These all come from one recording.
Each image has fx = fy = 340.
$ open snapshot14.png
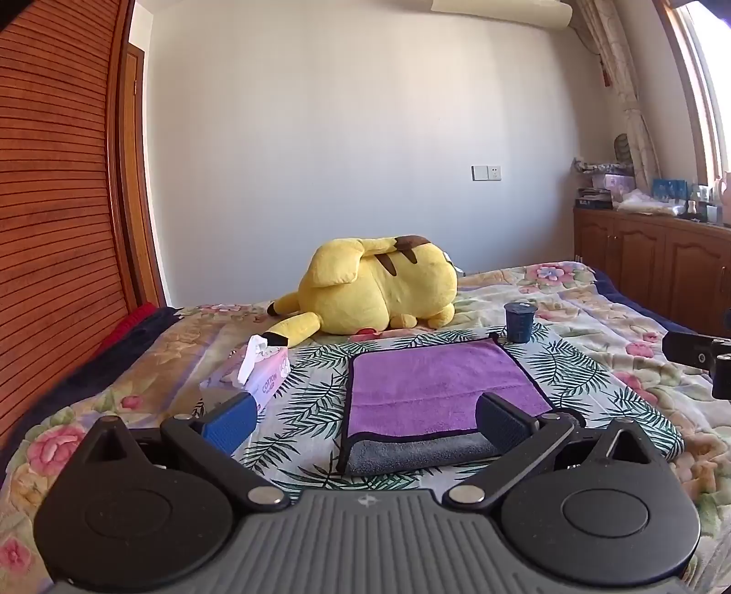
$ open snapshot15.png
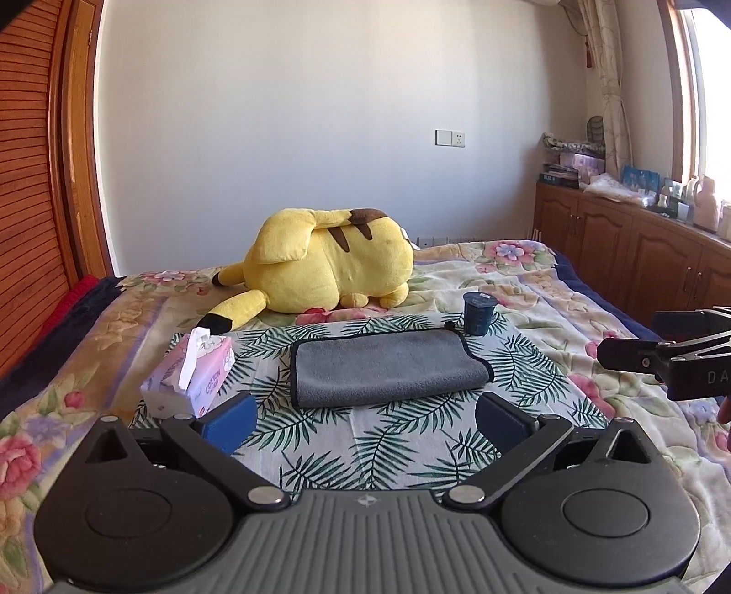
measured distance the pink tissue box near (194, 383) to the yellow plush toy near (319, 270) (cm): 38
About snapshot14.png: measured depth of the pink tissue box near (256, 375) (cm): 47
